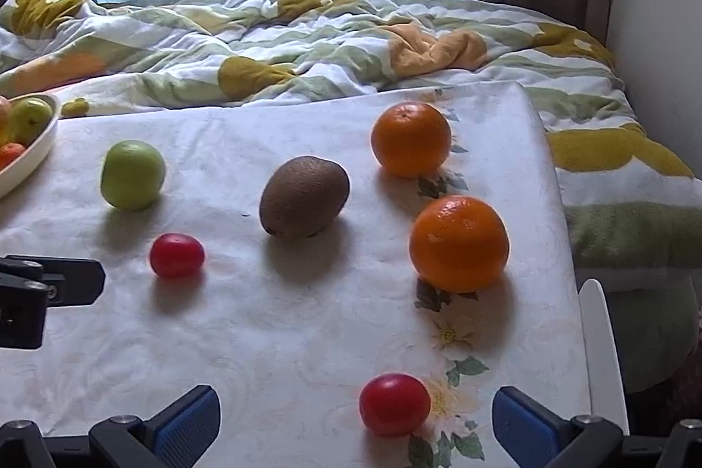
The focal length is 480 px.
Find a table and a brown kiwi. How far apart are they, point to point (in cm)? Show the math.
Table: at (282, 333), depth ≈ 25.9 cm
Brown kiwi: at (303, 196), depth ≈ 28.2 cm
Gap in the image plane ≈ 7.9 cm
Depth gap = 28.2 - 25.9 = 2.3 cm
Straight-line distance = √(gap in the image plane² + depth gap²) = √(7.9² + 2.3²) = 8.2 cm
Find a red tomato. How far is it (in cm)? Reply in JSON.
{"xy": [178, 254], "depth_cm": 27.6}
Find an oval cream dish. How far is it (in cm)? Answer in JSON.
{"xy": [19, 172], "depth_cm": 34.6}
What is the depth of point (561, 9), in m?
1.175
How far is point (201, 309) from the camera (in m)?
0.271
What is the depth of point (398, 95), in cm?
43.1
